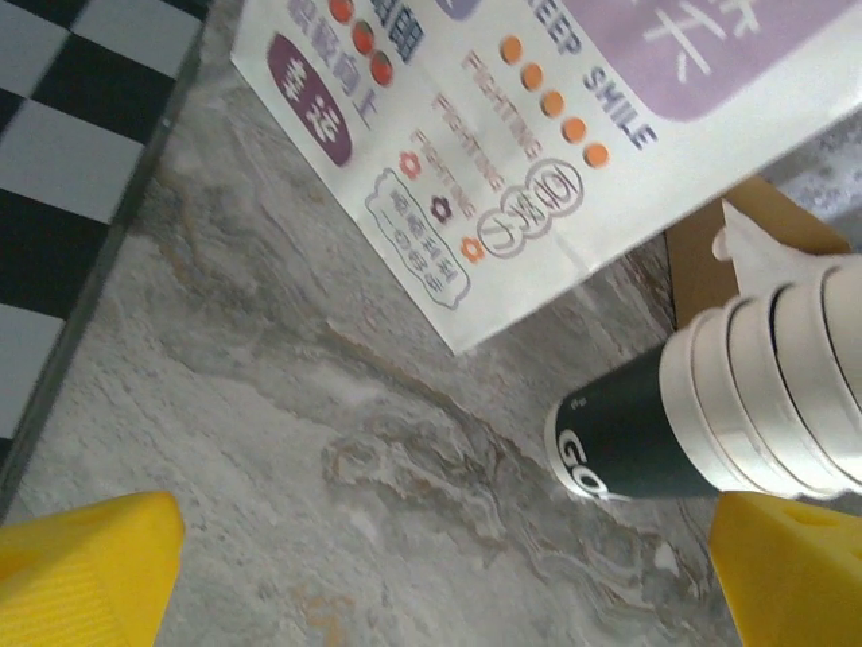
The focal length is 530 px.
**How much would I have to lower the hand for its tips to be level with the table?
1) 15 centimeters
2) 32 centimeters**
1

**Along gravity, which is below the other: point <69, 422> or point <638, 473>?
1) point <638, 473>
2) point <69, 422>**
2

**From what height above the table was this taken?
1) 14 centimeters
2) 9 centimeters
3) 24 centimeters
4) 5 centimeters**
3

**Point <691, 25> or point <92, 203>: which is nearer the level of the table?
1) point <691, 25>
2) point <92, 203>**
2

